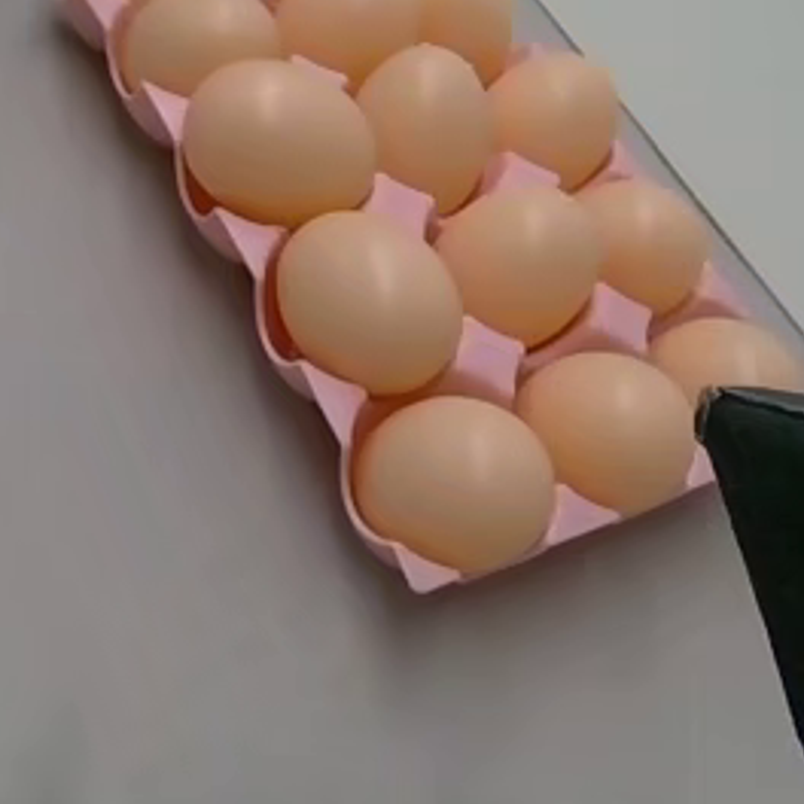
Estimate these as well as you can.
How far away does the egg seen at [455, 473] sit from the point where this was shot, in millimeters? 250 millimeters.
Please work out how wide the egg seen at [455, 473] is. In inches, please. The egg seen at [455, 473]: about 1.6 inches.
